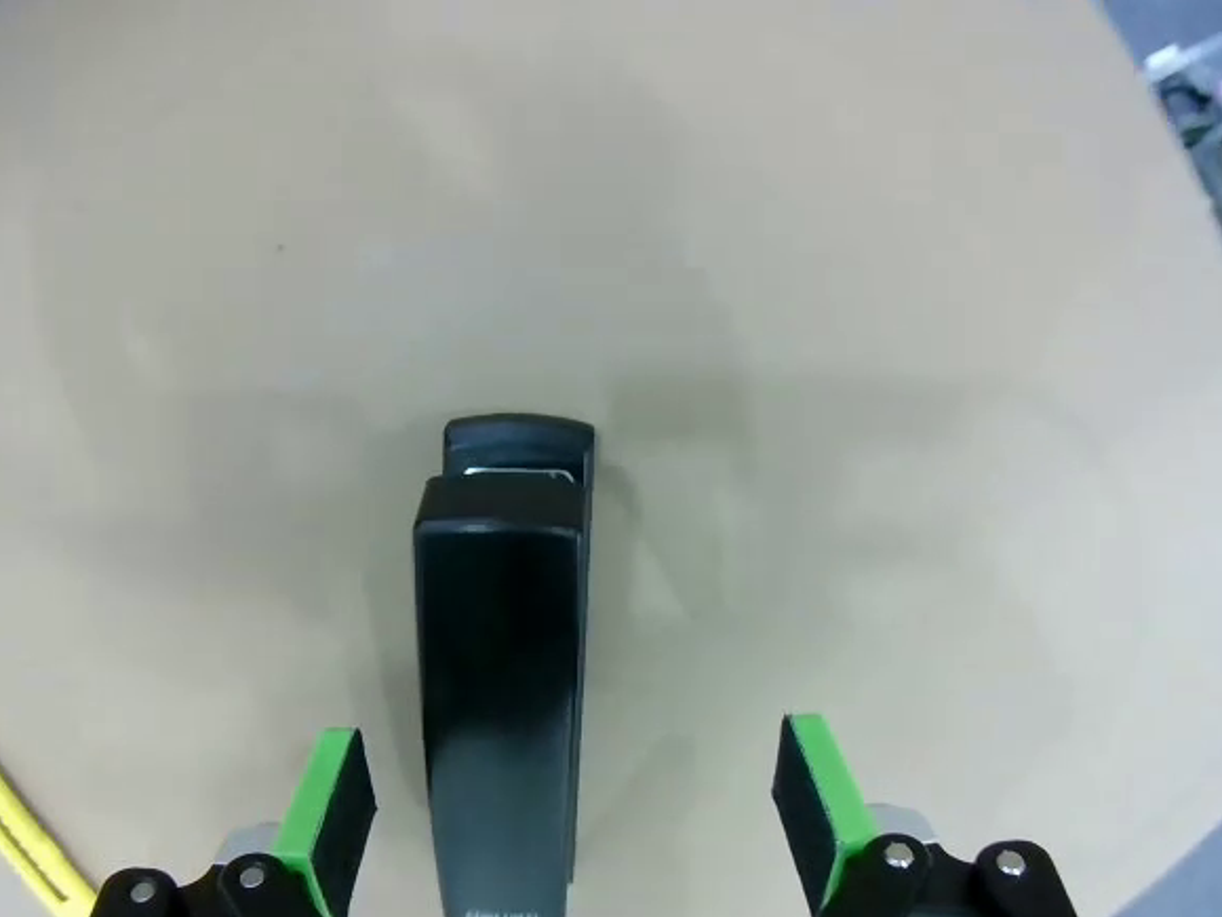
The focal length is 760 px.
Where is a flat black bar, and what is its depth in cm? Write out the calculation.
Pixel: (500, 696)
Edge pixels: (419, 674), (581, 682)
Span in pixels = sqrt((581 - 419)**2 + (682 - 674)**2) = 162 px
Actual span ~ 2.7 cm
Distance = focal length * actual span / span in pixels = 760 * 2.7 / 162 = 12.7 cm
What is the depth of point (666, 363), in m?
0.161
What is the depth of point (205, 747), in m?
0.186
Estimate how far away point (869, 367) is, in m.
0.160
